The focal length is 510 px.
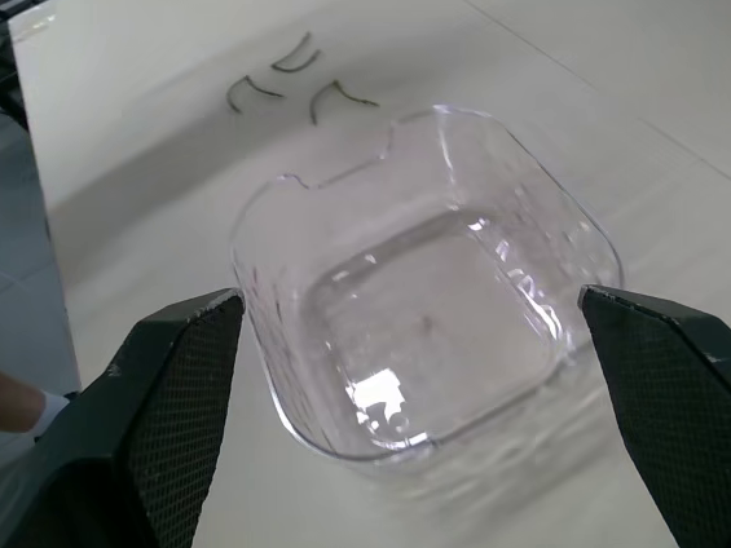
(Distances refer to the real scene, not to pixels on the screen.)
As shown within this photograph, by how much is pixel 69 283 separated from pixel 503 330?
297 mm

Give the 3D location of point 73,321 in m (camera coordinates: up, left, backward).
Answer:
(-0.031, 0.195, -0.337)

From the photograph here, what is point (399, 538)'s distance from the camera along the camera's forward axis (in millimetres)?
227

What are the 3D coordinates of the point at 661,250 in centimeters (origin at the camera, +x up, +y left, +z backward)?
(1.3, -15.9, -26.6)

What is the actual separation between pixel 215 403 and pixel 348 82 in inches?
14.12

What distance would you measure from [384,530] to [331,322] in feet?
0.37

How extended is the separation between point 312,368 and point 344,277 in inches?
2.36

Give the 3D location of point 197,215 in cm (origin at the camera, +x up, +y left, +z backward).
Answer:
(4.2, 11.9, -35.9)

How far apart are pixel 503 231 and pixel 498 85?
127 mm

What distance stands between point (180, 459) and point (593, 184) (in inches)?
11.44

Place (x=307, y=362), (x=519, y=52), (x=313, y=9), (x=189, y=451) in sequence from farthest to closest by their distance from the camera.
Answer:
(x=313, y=9) > (x=519, y=52) > (x=307, y=362) > (x=189, y=451)

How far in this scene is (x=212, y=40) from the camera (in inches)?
18.69

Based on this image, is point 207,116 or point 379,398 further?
point 207,116

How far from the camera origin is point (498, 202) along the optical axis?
0.31 meters

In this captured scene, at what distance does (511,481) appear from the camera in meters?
0.23

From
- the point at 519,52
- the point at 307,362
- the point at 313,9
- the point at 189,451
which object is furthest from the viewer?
the point at 313,9

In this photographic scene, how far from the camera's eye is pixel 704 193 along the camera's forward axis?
276 millimetres

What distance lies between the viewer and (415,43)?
1.328 ft

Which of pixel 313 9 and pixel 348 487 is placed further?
pixel 313 9

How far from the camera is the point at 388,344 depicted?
11.00 inches

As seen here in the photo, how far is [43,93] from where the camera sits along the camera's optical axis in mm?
498

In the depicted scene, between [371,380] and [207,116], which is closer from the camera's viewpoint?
[371,380]

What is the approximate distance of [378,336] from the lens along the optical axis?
0.28 metres
